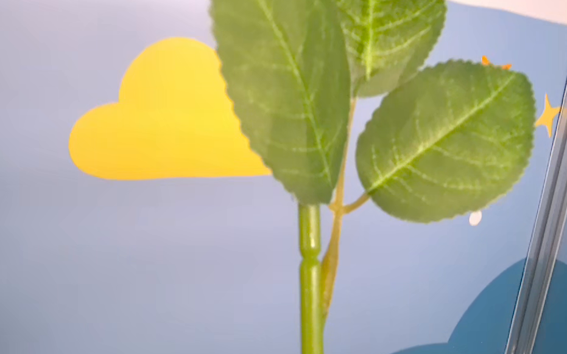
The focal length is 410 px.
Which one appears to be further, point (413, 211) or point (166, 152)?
point (166, 152)

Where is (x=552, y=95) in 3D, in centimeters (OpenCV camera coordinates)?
(41.2, -11.4, 60.1)

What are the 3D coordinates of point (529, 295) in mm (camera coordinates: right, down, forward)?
(450, 204, 686)

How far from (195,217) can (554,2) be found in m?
0.550

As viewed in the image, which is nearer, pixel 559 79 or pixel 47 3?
pixel 47 3

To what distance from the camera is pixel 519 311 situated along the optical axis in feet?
2.309

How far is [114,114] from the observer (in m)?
0.403

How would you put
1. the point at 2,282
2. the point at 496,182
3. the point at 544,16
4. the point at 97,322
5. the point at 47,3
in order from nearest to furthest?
the point at 496,182 → the point at 47,3 → the point at 2,282 → the point at 97,322 → the point at 544,16

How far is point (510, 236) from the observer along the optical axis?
654 mm

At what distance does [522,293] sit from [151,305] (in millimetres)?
635

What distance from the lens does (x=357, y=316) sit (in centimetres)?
58.1

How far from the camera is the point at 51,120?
1.271 ft

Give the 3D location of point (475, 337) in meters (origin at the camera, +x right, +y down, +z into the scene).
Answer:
(0.350, 0.273, 0.685)

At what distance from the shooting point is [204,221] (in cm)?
45.9

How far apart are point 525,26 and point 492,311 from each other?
44.4 cm

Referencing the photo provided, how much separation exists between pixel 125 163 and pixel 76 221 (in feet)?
0.229

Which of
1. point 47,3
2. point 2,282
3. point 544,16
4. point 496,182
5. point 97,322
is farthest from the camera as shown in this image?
point 544,16

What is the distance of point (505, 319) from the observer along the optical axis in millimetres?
703

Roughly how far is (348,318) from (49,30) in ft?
1.527

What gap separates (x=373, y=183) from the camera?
8.9 cm

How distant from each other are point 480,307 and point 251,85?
2.412ft

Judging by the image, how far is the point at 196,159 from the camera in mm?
439

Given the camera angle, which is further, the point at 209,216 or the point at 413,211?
the point at 209,216
